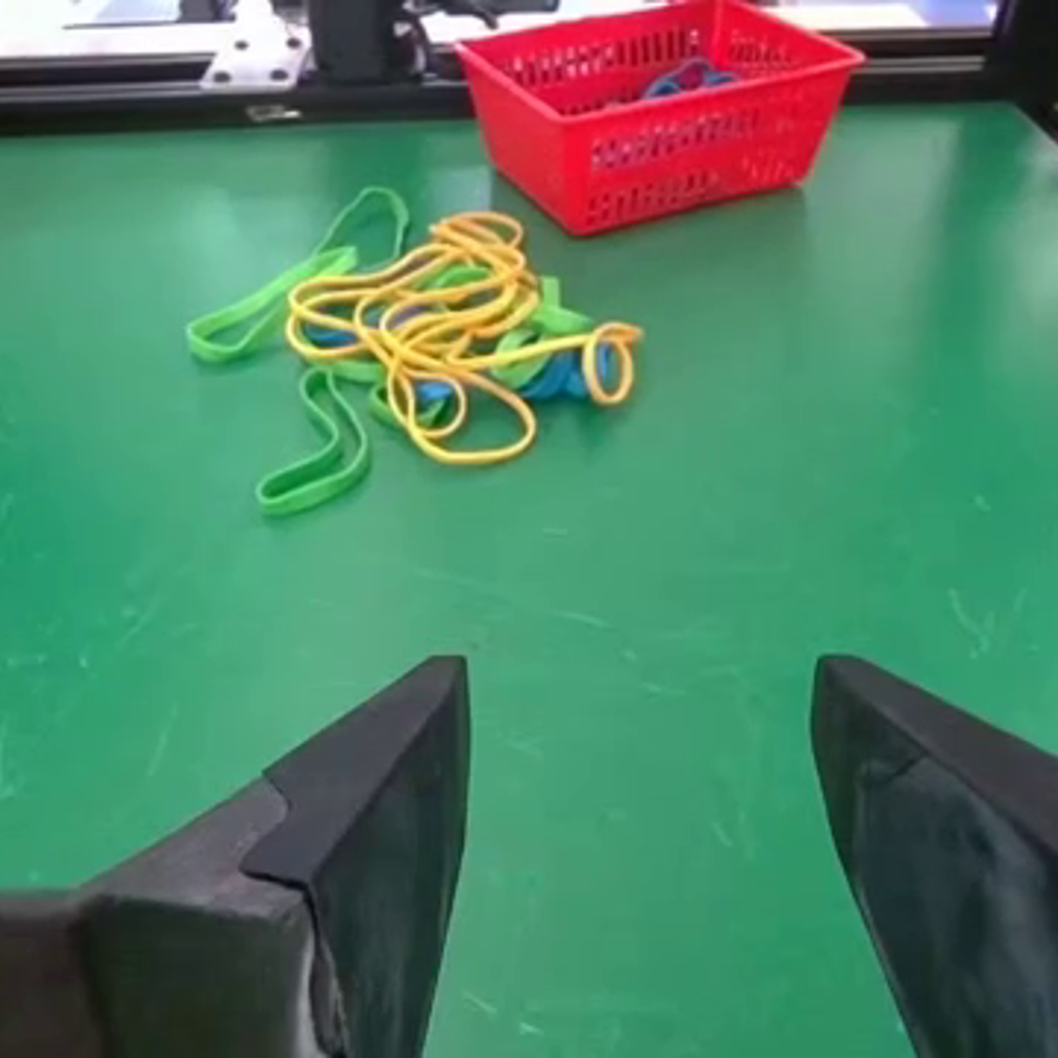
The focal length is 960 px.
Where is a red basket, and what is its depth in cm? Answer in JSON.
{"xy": [618, 160], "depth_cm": 38.6}
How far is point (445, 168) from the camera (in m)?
0.46
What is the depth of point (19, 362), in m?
0.34
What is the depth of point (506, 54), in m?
0.45
